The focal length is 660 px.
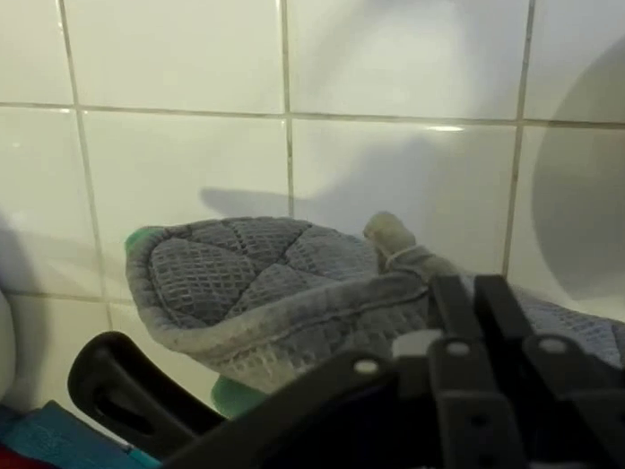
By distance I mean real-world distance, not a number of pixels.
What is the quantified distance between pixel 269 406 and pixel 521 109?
9.38 inches

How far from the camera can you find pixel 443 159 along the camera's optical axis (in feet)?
1.053

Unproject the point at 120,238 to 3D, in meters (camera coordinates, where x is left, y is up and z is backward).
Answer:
(0.107, -0.003, -0.378)

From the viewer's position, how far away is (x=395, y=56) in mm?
309

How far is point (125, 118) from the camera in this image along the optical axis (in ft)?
1.150

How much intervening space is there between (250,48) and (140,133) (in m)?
0.076

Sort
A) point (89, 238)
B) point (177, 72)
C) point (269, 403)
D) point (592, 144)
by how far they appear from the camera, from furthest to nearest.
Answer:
1. point (89, 238)
2. point (177, 72)
3. point (592, 144)
4. point (269, 403)

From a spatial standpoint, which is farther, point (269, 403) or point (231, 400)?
point (231, 400)

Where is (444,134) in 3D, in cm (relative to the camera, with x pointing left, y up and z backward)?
(-6.4, 4.9, -31.6)

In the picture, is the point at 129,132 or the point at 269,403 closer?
the point at 269,403

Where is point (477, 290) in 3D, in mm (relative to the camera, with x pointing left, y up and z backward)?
(-41, -14, -160)

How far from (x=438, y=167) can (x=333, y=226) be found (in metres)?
0.063

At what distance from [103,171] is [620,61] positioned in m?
0.266

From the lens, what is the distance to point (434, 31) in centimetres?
30.1

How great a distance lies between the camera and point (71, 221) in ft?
1.251

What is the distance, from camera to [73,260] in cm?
39.1

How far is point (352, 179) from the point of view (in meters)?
0.335

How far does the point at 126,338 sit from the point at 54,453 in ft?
0.641

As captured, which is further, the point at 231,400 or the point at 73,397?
the point at 231,400

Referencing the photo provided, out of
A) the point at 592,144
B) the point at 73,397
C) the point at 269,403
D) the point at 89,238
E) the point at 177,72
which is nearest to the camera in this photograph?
the point at 269,403

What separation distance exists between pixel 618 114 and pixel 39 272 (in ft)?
1.078

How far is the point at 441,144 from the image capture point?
319mm

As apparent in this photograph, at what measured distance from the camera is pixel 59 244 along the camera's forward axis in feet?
1.276
